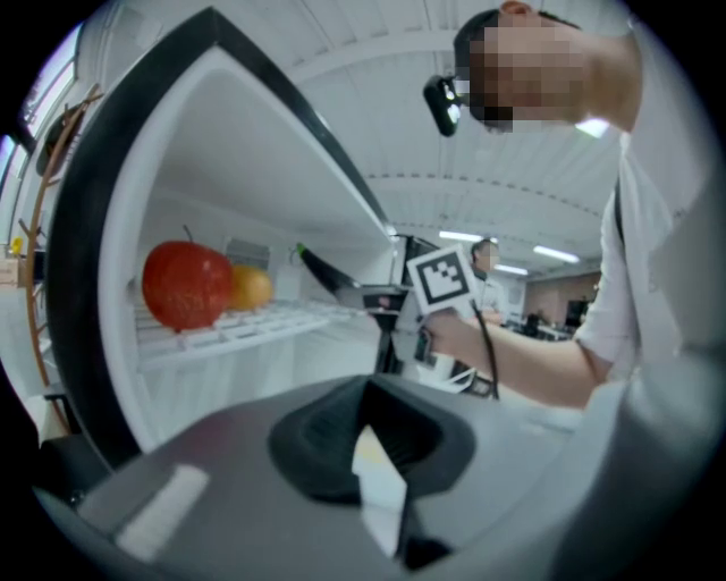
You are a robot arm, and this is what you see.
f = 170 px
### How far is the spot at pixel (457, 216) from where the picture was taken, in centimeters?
I'd estimate 317.3 cm.

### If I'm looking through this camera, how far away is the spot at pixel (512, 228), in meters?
That's 2.943 m.

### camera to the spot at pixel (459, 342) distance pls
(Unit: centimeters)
The camera is 20.3 cm from the spot at pixel (459, 342).

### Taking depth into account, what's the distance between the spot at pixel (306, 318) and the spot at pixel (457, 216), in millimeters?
3920 mm or so.

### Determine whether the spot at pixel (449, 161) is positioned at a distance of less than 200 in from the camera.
Yes.

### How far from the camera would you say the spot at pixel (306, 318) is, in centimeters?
The spot at pixel (306, 318) sits about 22.9 cm away.

